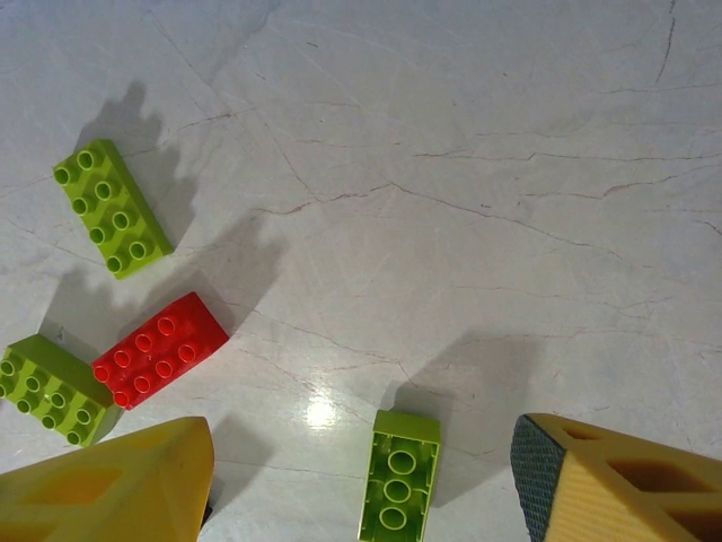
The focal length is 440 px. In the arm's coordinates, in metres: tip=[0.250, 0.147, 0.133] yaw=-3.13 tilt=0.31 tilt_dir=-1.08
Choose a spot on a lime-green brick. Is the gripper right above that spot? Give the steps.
Lime-green brick: at (398, 491)
Where the gripper would land: (398, 299)
Offset right in the picture: about 0.001 m
Offset up in the picture: about -0.093 m
Picture right, in the arm's axes = (cos(yaw), sin(yaw)) = (cos(-3.13), sin(-3.13)) = (-1.000, -0.012)
Picture up, in the arm's axes = (-sin(yaw), cos(yaw)) = (0.012, -1.000)
Move = offset right * picture right + offset up * picture up = 0.001 * (-1.000, -0.012) + (-0.093) * (0.012, -1.000) = (-0.002, 0.093) m
Target = tip + move = (0.250, 0.147) + (-0.002, 0.093) = (0.248, 0.240) m
Length of the move = sqrt((-0.002)^2 + 0.093^2) = 0.093 m
Lined up (within 0.02 m)? 0.093 >= 0.02, so no
